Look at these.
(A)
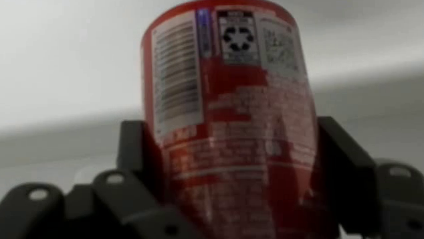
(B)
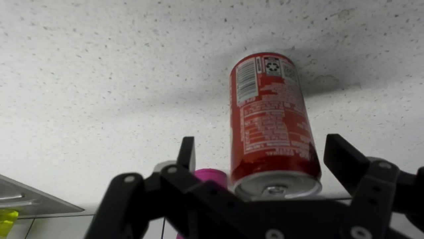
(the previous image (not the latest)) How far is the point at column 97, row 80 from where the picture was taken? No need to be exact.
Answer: ~320 mm.
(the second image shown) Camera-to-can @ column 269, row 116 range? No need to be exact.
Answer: ~153 mm.
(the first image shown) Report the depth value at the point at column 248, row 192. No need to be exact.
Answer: ~130 mm.
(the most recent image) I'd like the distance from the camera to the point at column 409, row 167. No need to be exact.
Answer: ~354 mm.
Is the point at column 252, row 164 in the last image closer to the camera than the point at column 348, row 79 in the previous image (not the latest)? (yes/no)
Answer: Yes.
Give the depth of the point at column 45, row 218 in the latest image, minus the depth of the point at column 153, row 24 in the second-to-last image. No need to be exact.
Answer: 502 mm.
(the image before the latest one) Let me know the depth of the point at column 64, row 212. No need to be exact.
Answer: ~114 mm.
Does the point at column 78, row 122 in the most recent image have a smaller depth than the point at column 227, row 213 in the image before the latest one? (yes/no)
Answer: No.
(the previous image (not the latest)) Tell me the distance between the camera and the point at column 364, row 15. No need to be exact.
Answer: ~282 mm.
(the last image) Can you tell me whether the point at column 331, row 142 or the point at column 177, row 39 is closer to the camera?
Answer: The point at column 331, row 142.
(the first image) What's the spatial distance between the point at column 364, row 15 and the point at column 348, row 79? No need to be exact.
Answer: ~74 mm.
